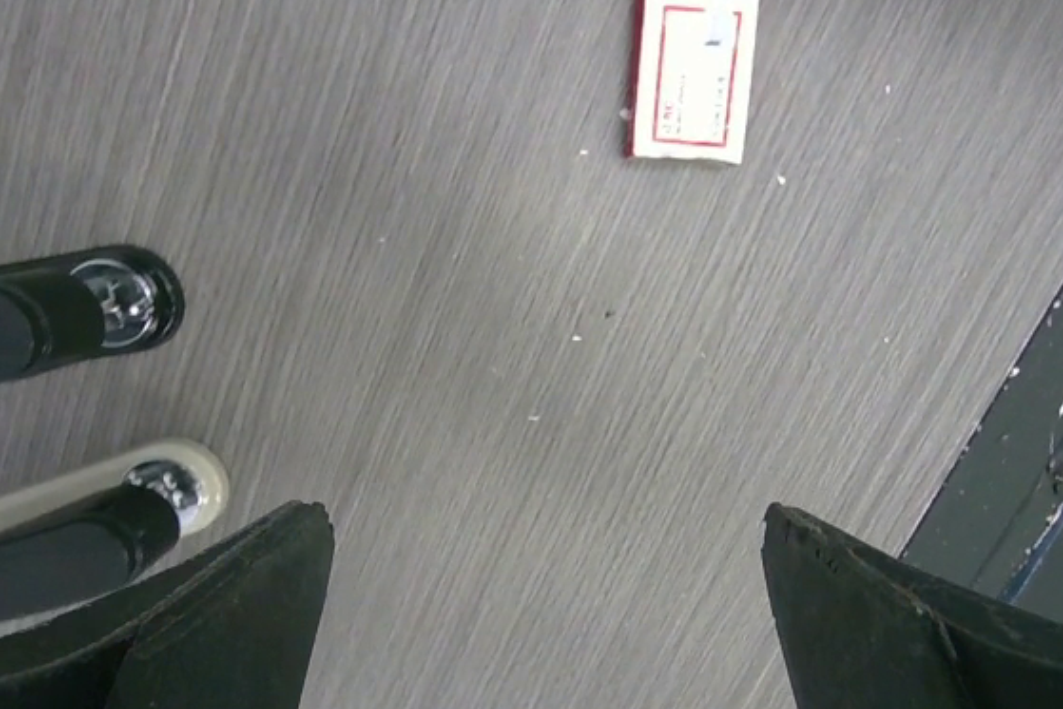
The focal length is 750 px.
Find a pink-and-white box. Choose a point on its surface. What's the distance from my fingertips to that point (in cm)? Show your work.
Where the fingertips would meet: pixel (544, 517), depth ~ 14.9 cm
Pink-and-white box: pixel (700, 8), depth ~ 24.2 cm
Ahead = object depth - fingertip depth = 24.2 - 14.9 = 9.3 cm
Right of the fingertips ~ 4.9 cm
Down from the fingertips ~ -15.5 cm
Straight-line distance = sqrt(ahead**2 + right**2 + down**2) = sqrt(9.3**2 + 4.9**2 + (-15.5)**2) = 18.7 cm
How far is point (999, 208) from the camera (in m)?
0.287
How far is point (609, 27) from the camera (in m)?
0.251
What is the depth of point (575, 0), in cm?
24.8
